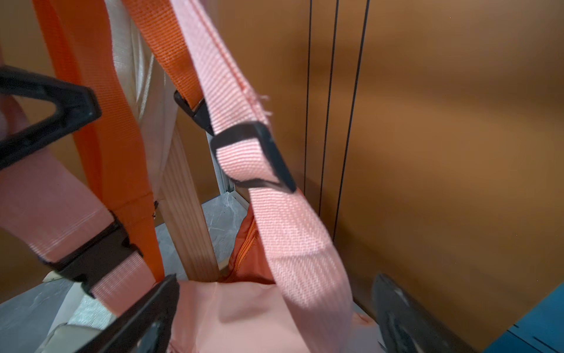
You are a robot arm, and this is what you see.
Q: Quick one, camera's view: which side of the black slider buckle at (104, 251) is farther from the gripper, right or left?
A: Left.
Q: Would tapping the black slider buckle from the right move it closer to the middle of the image?
A: No.
